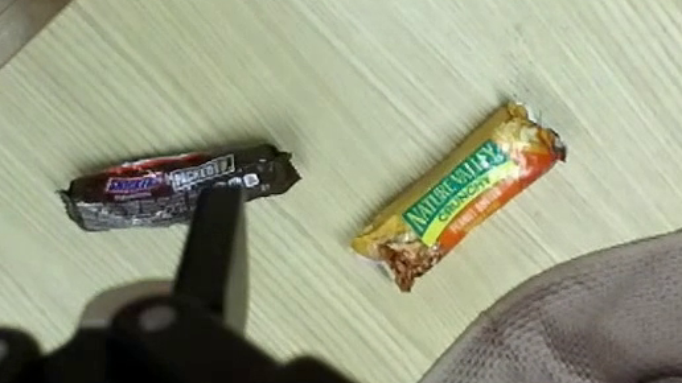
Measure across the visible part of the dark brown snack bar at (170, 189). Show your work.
Real size: about 12.7 cm
Edges: (63, 203), (298, 173)
Size in pixels = sqrt((298 - 63)^2 + (203 - 173)^2) = 237 px
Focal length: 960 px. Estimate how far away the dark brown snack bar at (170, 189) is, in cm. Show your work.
Depth = focal length * real size / size in pixels = 960 * 12.7 / 237 = 51.4 cm
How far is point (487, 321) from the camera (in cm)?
57.1
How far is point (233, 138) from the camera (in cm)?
54.2
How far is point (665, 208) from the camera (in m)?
0.567
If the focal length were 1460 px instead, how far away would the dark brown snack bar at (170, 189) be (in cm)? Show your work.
Depth = focal length * real size / size in pixels = 1460 * 12.7 / 237 = 78.2 cm
